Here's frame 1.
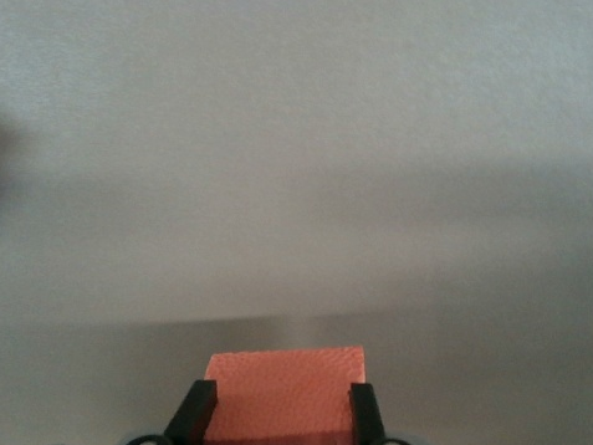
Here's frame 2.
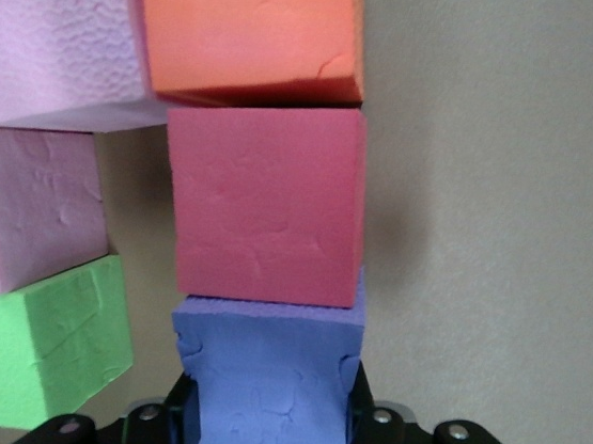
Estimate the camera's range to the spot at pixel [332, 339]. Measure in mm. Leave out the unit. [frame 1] 258
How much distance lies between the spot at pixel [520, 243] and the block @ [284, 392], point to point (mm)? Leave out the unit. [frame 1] 164
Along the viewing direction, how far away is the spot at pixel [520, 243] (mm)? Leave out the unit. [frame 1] 253
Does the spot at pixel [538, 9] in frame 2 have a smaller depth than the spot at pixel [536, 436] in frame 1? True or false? True
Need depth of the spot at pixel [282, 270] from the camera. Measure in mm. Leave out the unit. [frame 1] 249
